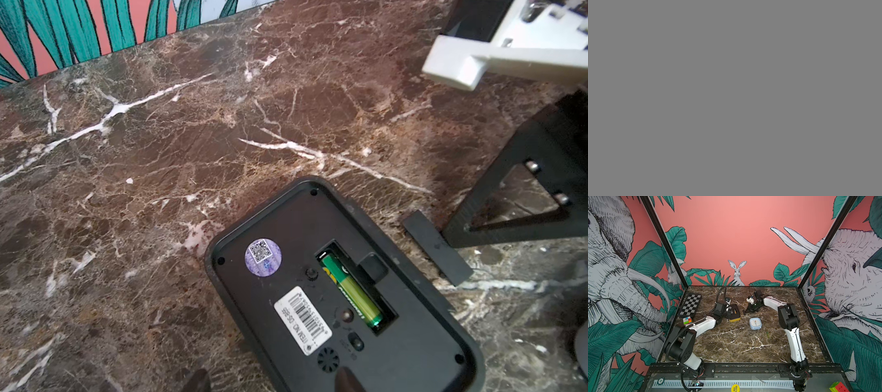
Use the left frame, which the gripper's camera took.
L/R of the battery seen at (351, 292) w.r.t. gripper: Right
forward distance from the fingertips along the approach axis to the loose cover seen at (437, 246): 113 mm
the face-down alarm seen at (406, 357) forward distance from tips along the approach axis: 41 mm
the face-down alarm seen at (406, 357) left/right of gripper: Right
